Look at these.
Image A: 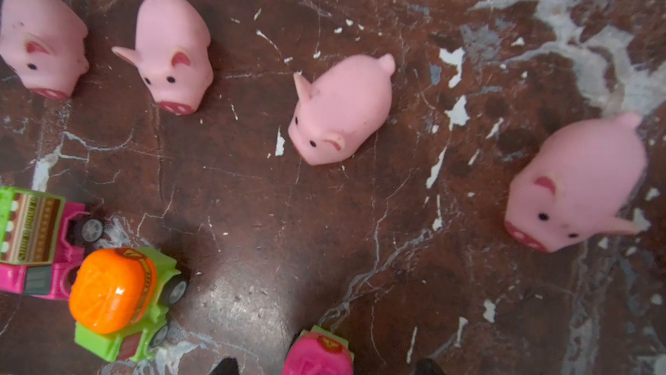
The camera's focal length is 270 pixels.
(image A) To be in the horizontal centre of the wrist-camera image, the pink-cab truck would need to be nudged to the right.
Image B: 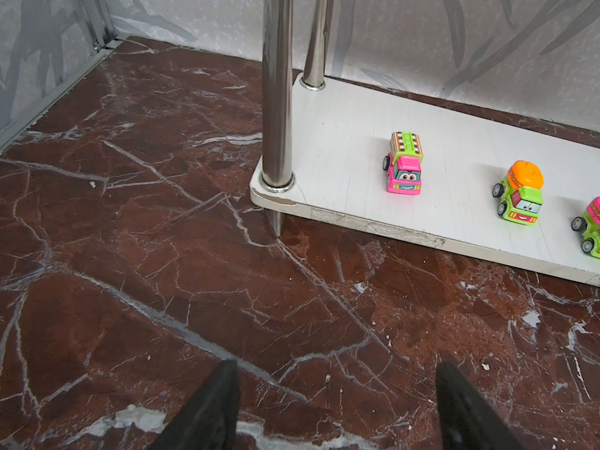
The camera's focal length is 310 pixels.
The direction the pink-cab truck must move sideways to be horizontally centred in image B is left.
